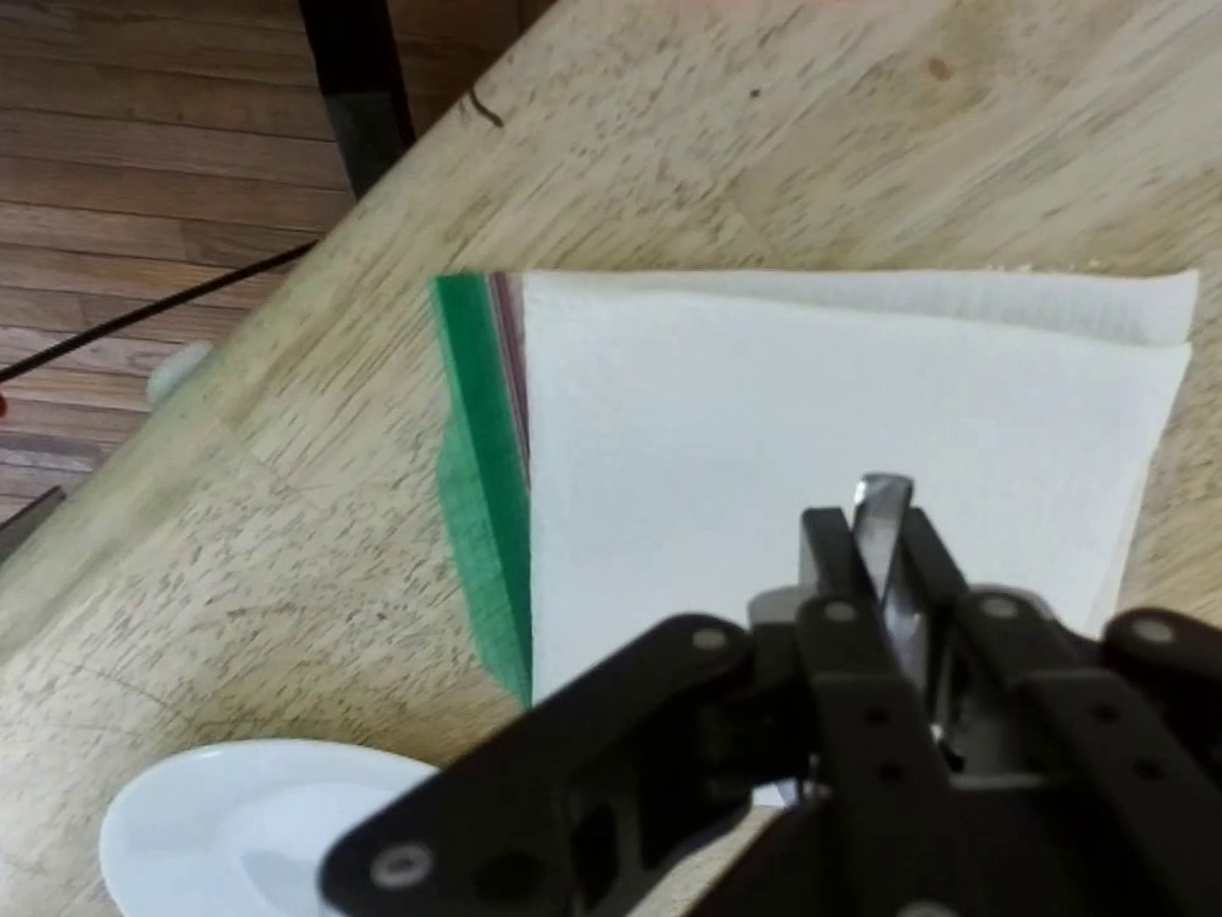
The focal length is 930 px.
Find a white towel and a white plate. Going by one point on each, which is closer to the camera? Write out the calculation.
White towel: pixel (740, 386), depth ≈ 21.3 cm
White plate: pixel (225, 823), depth ≈ 30.7 cm
Depths: 21.3 < 30.7
Closer: white towel
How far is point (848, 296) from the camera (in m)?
0.203
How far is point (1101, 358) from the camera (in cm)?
20.1
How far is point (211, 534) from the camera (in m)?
0.253
